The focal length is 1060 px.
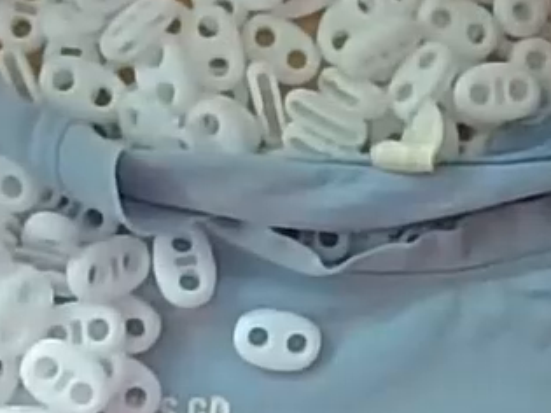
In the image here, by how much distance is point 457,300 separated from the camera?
287mm

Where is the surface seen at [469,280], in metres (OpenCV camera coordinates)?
(0.053, 0.020, 0.287)

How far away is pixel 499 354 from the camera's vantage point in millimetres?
289

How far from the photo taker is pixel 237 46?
277 millimetres

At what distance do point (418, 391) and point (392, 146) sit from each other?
7.1 cm

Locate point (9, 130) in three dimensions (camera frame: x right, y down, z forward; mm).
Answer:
(-64, -18, 256)

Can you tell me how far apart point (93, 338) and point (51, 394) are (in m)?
0.02

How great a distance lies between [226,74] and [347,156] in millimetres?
38

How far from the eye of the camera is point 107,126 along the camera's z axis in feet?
0.90

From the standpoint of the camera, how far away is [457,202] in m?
0.27

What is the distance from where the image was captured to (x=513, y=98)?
272 mm

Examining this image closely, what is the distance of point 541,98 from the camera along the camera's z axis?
279 millimetres

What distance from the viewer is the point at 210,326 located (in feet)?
0.93

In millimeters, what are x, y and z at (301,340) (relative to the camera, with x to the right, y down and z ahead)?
(7, 35, 281)

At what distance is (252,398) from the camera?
0.932 feet

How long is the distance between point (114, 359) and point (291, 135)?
7.2cm

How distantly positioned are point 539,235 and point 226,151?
89mm

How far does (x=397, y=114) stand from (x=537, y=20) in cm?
4.7
